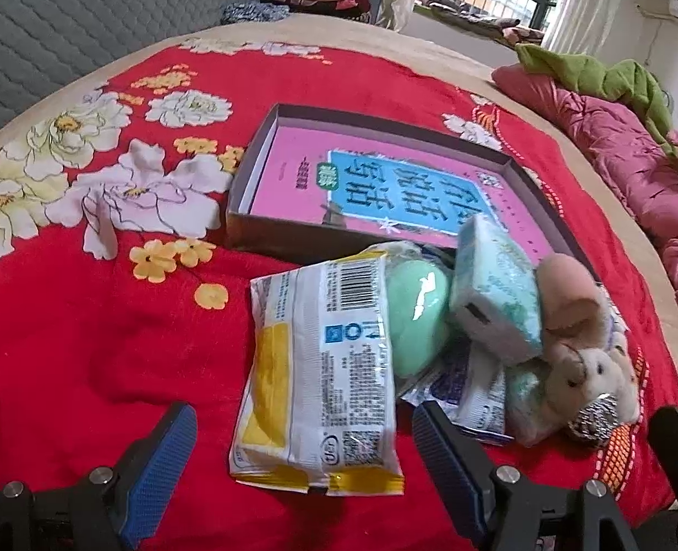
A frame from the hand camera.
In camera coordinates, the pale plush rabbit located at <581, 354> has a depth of 14 cm.
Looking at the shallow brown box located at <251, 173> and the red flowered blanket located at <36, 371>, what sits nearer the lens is the red flowered blanket.
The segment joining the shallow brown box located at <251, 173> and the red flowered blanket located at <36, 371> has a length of 20 cm.
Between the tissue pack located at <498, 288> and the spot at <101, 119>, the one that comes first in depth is the tissue pack located at <498, 288>.
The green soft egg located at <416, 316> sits 15 cm from the camera.
